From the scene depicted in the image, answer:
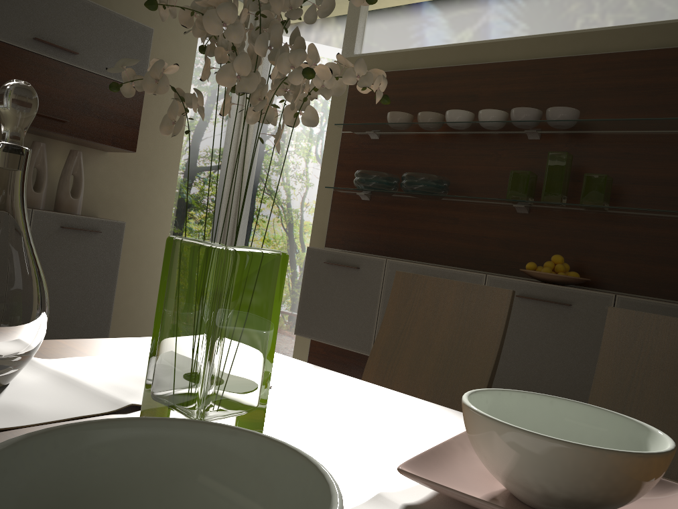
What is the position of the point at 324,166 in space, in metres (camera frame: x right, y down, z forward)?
(-0.10, -0.63, 4.25)

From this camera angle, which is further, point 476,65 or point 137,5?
point 137,5

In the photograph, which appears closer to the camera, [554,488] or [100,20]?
[554,488]

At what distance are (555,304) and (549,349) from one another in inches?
8.2

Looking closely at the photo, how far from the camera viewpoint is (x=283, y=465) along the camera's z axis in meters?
0.44

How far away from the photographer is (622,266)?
2930mm

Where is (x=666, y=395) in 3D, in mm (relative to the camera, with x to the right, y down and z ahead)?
(685, 294, 1239)

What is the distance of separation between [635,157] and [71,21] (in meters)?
3.11

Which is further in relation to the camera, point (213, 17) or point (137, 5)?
point (137, 5)

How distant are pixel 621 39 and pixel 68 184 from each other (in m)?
3.19

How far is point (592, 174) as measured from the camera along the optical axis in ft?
9.41

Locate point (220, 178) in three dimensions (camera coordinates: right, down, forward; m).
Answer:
(-0.97, -0.62, 4.86)

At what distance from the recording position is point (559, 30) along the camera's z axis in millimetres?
3392

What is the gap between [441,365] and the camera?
1529 mm

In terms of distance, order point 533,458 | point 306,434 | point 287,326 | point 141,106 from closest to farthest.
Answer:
point 533,458
point 306,434
point 141,106
point 287,326

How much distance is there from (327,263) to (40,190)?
1719 mm

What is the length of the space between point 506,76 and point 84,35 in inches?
95.4

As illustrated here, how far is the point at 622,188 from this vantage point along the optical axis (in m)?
2.96

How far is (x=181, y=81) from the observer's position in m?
4.32

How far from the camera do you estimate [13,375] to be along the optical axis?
829mm

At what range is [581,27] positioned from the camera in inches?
130

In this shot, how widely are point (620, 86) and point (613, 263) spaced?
899 millimetres

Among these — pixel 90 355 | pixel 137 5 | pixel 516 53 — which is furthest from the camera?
pixel 137 5
